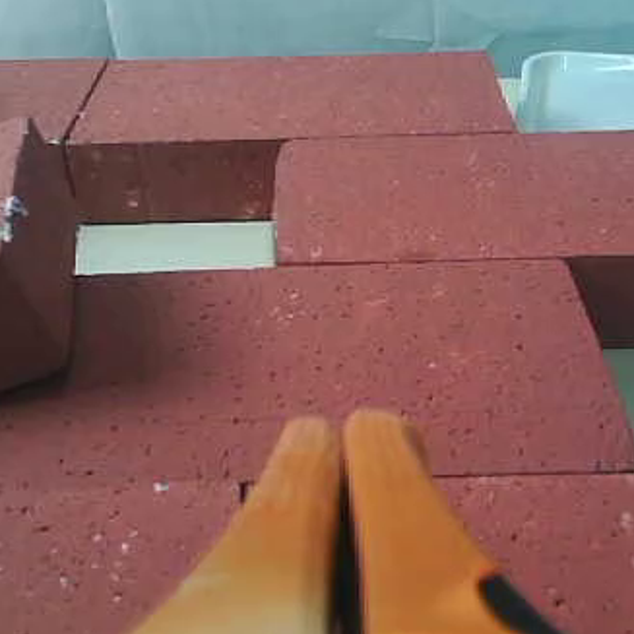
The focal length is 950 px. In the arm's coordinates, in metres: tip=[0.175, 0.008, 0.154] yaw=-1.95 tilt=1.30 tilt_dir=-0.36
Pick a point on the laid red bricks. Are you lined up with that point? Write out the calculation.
Laid red bricks: at (299, 342)
Where the gripper would land, going straight down: below the image
Gap right in the image: about -0.024 m
Gap up in the image: about 0.186 m
Image right, in the arm's axes = (cos(yaw), sin(yaw)) = (cos(-1.95), sin(-1.95)) = (-0.370, -0.929)
Image up, in the arm's axes = (-sin(yaw), cos(yaw)) = (0.929, -0.370)
Move = gap right * image right + gap up * image up = -0.024 * (-0.370, -0.929) + 0.186 * (0.929, -0.370) = (0.182, -0.047) m
New position = tip + move = (0.175, 0.008) + (0.182, -0.047) = (0.357, -0.039) m
Distance to move = sqrt(0.182^2 + (-0.047)^2) = 0.188 m
Lined up (within 0.02 m)? 0.188 >= 0.02, so no
